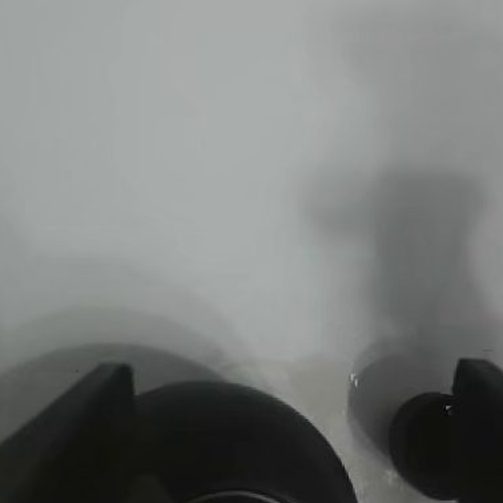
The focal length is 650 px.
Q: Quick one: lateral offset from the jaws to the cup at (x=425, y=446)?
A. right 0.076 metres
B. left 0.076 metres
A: A
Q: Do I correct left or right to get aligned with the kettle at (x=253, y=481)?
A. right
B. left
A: B
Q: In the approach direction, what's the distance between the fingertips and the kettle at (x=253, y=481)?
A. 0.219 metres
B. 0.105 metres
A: B
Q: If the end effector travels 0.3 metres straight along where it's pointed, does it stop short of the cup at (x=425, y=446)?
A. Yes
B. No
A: B
